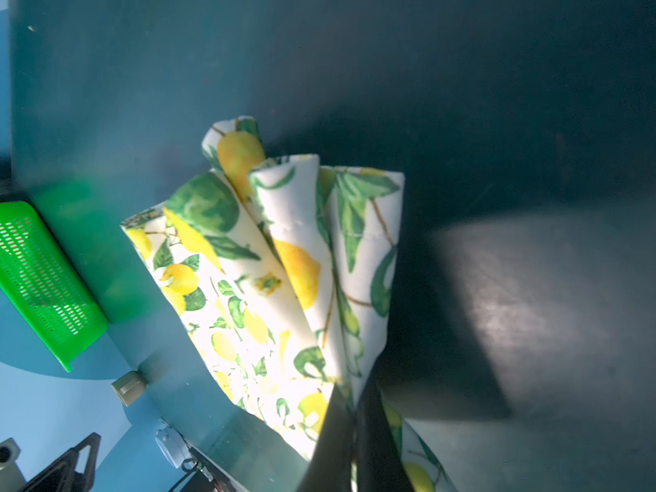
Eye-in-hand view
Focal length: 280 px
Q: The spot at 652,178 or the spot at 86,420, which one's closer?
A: the spot at 652,178
